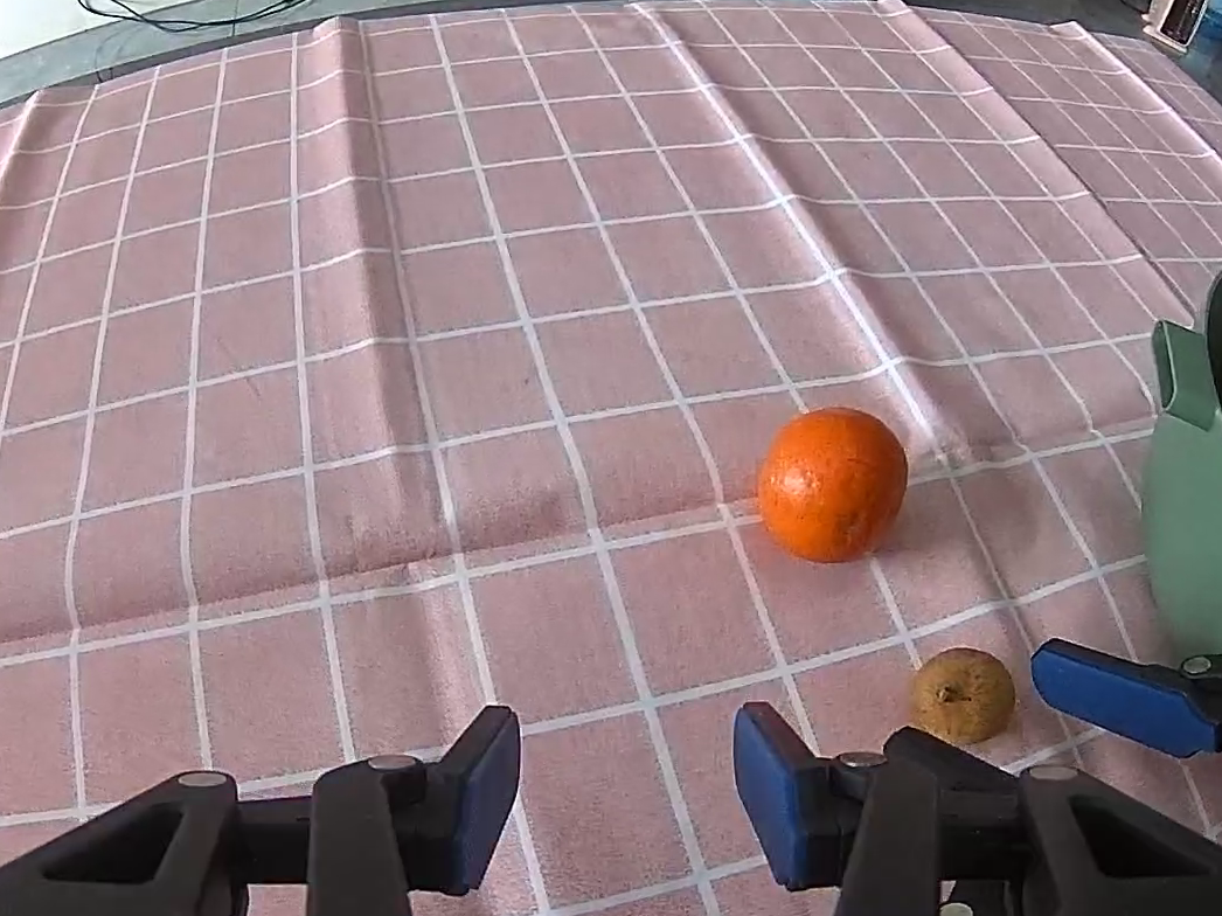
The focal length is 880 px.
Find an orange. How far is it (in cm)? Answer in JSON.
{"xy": [833, 486], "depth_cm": 21.9}
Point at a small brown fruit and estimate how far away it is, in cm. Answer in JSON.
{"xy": [962, 696], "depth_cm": 20.6}
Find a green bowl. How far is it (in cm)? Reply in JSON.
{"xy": [1193, 509], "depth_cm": 20.2}
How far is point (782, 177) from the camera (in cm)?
34.1
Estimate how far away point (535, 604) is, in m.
0.233
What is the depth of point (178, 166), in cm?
32.6
